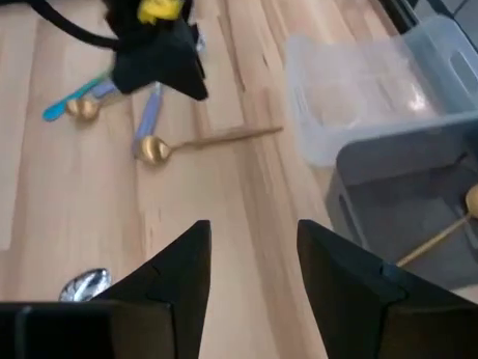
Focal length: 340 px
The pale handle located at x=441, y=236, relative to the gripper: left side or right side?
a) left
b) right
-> b
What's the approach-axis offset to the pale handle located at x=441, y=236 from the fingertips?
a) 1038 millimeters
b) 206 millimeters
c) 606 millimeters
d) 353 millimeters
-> b
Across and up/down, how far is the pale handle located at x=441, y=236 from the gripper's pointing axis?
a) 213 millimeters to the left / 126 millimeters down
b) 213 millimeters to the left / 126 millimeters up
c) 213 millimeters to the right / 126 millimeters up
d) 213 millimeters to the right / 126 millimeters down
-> d
